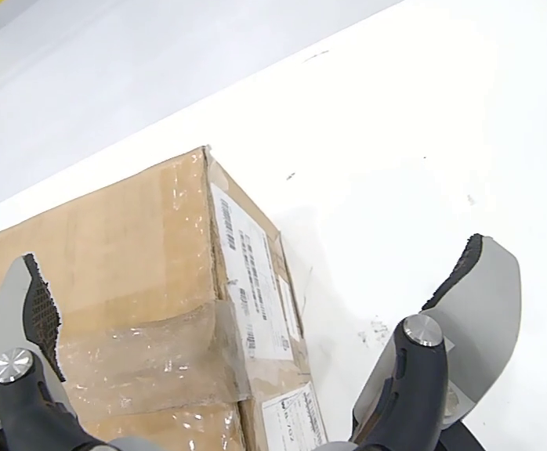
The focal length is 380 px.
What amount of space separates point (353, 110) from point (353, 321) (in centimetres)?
20.9

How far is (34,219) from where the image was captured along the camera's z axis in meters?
0.254

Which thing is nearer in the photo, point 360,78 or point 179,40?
point 360,78

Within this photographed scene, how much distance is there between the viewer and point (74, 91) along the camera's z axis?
1.641 m

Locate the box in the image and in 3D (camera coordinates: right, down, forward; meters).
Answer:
(123,259), at (-0.090, 0.020, 0.214)

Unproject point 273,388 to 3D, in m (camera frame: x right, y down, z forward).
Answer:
(-0.002, 0.090, 0.207)

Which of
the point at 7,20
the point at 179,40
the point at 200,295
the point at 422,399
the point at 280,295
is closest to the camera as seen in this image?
the point at 422,399

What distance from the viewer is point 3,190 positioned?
1599 mm

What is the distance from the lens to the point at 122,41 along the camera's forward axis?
1.635 m

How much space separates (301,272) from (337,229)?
0.169 ft

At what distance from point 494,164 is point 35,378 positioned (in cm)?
35.0

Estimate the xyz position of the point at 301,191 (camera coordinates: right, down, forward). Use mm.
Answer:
(22, -33, 373)

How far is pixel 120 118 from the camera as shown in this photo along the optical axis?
1.475 metres

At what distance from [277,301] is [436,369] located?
0.199 meters

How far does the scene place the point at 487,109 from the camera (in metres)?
0.338

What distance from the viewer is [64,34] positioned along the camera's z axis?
1825 mm

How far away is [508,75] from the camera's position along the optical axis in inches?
13.42

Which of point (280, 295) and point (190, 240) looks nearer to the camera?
point (190, 240)
